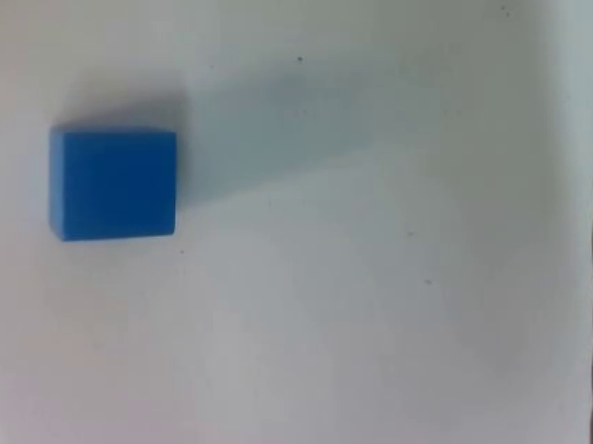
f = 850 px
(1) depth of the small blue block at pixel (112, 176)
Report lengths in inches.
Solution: Maybe 8.8 in.
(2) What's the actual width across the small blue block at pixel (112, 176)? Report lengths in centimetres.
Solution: I'd put it at 3.2 cm.
